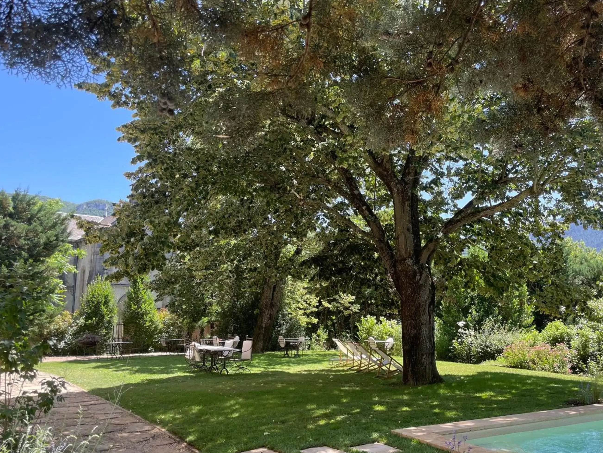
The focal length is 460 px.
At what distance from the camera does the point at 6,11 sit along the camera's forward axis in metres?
2.94

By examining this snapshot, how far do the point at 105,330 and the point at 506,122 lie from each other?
799 inches

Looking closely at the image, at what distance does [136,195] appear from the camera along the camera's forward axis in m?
7.70

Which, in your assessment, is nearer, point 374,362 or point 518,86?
point 518,86

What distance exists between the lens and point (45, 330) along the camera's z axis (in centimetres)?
1914

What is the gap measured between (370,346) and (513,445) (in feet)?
24.6

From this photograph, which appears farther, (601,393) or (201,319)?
(201,319)

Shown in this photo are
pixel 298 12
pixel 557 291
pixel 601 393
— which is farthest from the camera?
pixel 557 291

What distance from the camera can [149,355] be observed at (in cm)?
1948

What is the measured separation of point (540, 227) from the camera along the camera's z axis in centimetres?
1041

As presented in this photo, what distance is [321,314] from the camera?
2342 centimetres

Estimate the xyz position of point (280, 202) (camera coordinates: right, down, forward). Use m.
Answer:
(-0.42, -0.49, 9.32)

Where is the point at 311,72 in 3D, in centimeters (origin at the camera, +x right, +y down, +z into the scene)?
(10, -158, 474)

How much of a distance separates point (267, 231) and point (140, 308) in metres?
12.7

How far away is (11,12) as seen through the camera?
2.96 m

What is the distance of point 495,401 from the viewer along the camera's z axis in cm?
730

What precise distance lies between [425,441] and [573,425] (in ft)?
8.89

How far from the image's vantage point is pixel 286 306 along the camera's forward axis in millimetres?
20970

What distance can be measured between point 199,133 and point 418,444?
17.0 feet

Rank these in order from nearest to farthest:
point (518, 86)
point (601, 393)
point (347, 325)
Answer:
1. point (518, 86)
2. point (601, 393)
3. point (347, 325)

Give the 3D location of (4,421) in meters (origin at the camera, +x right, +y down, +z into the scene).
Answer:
(-2.37, 1.56, 3.68)

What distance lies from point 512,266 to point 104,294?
17905 mm
